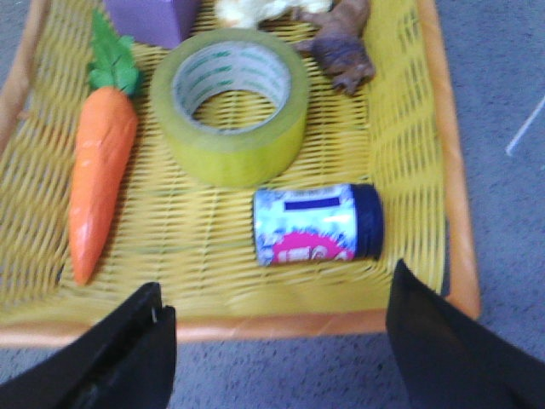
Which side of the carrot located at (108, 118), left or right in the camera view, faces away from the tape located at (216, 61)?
left
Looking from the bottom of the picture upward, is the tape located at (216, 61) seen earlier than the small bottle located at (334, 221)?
no
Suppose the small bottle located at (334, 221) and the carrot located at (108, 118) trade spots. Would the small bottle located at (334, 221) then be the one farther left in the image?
yes
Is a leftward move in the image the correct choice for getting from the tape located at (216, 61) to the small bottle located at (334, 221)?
no
